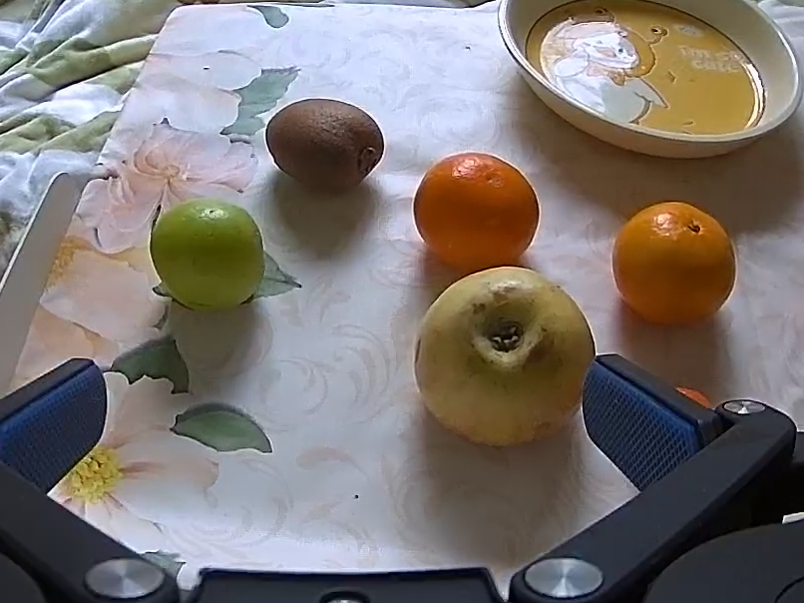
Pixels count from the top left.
Question: If the image were flipped top-to-bottom, would the big yellow apple near column 502, row 353 lie to the left or right of the kiwi?
[A] left
[B] right
Answer: B

Question: Turn the image a quarter turn anticlockwise: which of the green apple near column 207, row 253 or the kiwi is then nearer the left-hand edge?
[A] the green apple
[B] the kiwi
Answer: B

Question: If the arm picks up objects in order from the left of the image to the right, which does it grab first, the big yellow apple near column 502, row 353 or the kiwi?
[A] the kiwi
[B] the big yellow apple
Answer: A

Question: If this photo were rotated 180 degrees, which would then sit nearer the top edge, the green apple near column 207, row 253 or the big yellow apple near column 502, row 353?
[A] the green apple
[B] the big yellow apple
Answer: B

